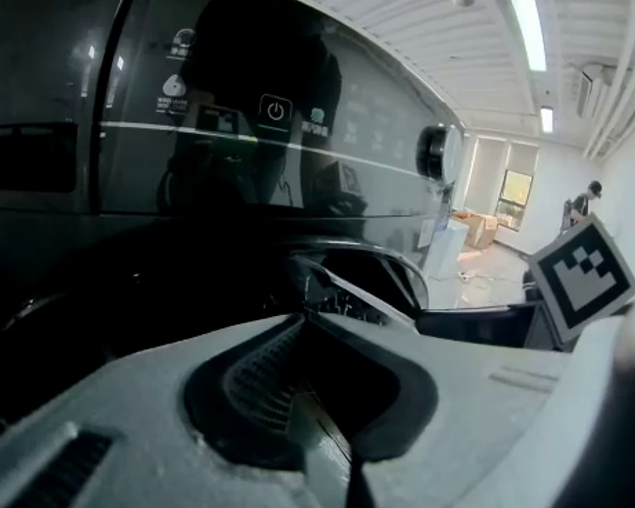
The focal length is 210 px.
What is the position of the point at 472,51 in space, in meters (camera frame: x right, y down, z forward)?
(2.122, -2.469, 1.566)

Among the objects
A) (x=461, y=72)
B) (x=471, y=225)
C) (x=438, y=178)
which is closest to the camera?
(x=438, y=178)

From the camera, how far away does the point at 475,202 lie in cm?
436.8

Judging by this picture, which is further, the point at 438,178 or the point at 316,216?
the point at 438,178

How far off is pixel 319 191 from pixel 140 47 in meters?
0.121

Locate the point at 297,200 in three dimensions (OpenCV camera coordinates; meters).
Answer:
(-0.012, -0.032, 0.124)

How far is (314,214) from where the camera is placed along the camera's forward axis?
12.8cm

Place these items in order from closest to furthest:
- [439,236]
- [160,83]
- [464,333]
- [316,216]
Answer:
[160,83] → [316,216] → [464,333] → [439,236]

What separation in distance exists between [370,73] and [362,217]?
10.5 centimetres

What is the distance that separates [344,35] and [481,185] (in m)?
5.907

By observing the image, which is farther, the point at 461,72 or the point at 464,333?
the point at 461,72

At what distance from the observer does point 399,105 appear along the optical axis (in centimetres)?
13.4

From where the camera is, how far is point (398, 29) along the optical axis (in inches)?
63.33

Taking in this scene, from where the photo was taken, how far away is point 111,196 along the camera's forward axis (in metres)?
0.079

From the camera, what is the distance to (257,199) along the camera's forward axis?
11.1 cm

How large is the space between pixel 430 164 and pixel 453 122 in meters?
0.083

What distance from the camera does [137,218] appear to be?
0.286 feet

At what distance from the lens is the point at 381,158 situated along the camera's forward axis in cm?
14.4

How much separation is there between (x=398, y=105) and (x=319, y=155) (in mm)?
88

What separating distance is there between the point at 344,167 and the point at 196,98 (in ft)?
0.321

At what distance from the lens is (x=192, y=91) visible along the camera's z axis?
0.077 m

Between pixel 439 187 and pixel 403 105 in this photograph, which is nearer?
pixel 403 105

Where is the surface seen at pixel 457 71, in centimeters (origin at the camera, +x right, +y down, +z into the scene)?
(228.8, -270.4, 214.4)
